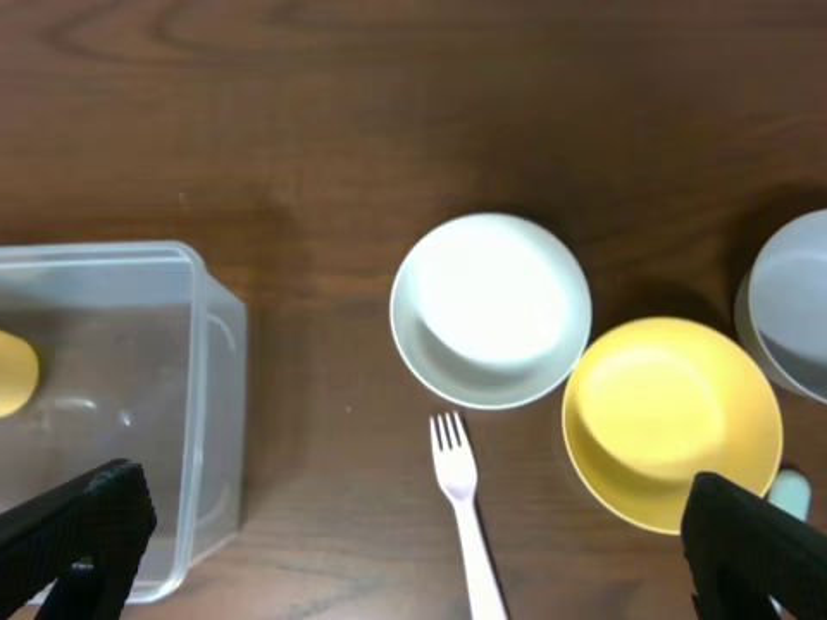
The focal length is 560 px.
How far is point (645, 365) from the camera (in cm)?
36.1
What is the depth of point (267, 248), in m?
0.41
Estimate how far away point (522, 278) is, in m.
0.38
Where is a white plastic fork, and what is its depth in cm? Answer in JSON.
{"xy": [453, 457], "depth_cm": 36.1}
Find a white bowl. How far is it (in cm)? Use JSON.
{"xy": [491, 316], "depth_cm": 37.8}
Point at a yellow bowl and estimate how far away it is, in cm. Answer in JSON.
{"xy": [672, 414], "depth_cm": 35.4}
